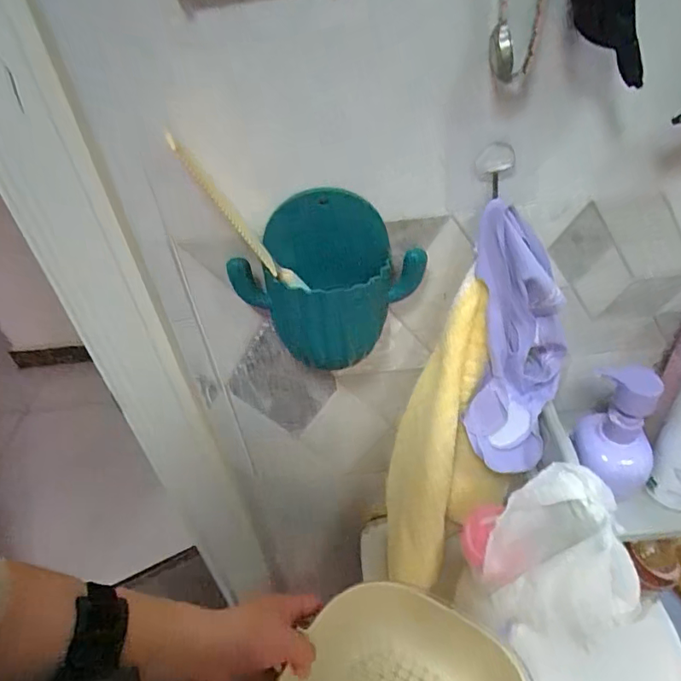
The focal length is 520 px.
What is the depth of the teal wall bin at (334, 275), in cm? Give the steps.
Edges: (267, 222), (382, 329)
Physical span ≈ 11.6 cm
Span in the image = √((382 − 267)² + (329 − 222)²) = 157 px
Distance = focal length × physical span / span in the image = 520 × 11.6 / 157 = 38.4 cm
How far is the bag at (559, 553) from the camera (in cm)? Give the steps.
Edges: (456, 591), (641, 591)
Physical span ≈ 14.1 cm
Span in the image = 641 − 456 = 185 px
Distance = focal length × physical span / span in the image = 520 × 14.1 / 185 = 39.6 cm
